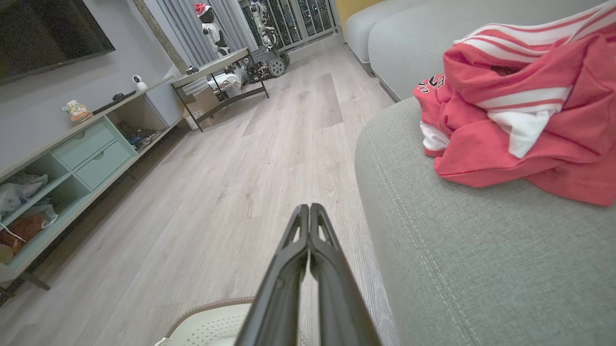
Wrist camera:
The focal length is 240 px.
How much is the distance from the surface at 120,95 to the surface at 542,261? No need to be exact. Spell it out.

Two hundred fifty centimetres.

What's the camera depth reading for the surface at 120,95? No need to be exact. Spell it out.

One hundred ninety centimetres.

the depth at the surface at 194,204? No need to be exact. Spell it out.

One hundred twenty centimetres.

I'd like the distance from the camera to the surface at 230,86. No need to be exact. Spell it out.

Two hundred seventy-nine centimetres.

Which one is closer to the lens, the surface at 331,40 or the surface at 247,105, in this image?

The surface at 247,105.

Estimate depth: the surface at 542,261. No need to be exact. Spell it out.

Eighteen centimetres.

